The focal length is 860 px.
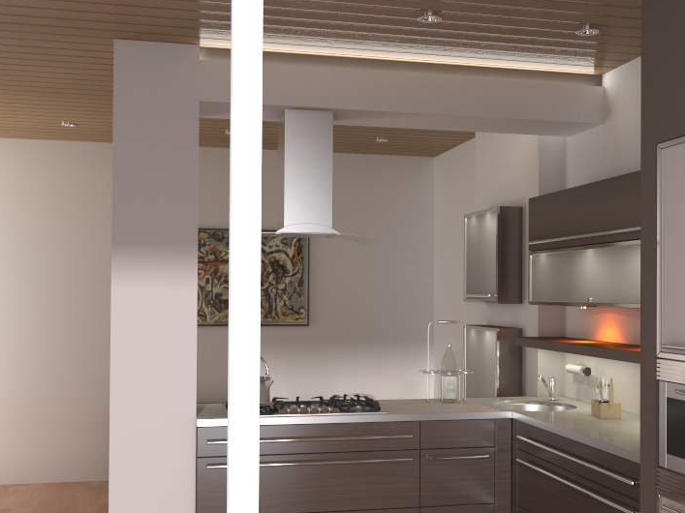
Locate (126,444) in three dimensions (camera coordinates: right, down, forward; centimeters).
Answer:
(-102, 89, 405)

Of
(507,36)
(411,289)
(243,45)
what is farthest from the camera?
(411,289)

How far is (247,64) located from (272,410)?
3573mm

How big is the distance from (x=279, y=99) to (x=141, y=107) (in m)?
0.66

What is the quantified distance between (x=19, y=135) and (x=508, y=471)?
4.51 meters

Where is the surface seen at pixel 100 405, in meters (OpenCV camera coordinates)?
(-1.93, 1.19, 6.85)

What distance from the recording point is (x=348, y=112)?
442 centimetres

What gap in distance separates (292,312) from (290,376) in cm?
54

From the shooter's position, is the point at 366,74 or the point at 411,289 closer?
the point at 366,74

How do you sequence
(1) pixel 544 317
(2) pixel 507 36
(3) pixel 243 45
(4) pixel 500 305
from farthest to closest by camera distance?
(4) pixel 500 305
(1) pixel 544 317
(2) pixel 507 36
(3) pixel 243 45

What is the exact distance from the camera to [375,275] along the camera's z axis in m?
7.36

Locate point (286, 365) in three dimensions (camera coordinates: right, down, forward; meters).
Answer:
(-0.47, 0.91, 7.17)

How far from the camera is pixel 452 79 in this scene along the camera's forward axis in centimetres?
446

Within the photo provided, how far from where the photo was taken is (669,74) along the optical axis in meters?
3.00

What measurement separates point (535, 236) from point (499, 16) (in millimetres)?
1417

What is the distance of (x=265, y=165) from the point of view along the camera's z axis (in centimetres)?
720

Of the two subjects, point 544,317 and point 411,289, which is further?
point 411,289

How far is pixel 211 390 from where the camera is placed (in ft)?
23.1

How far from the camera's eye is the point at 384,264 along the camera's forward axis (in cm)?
738

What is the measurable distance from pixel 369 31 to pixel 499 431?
2.08m

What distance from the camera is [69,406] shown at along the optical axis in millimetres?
6798

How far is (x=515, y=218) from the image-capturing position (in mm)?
5279

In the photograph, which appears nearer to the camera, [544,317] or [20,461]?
[544,317]
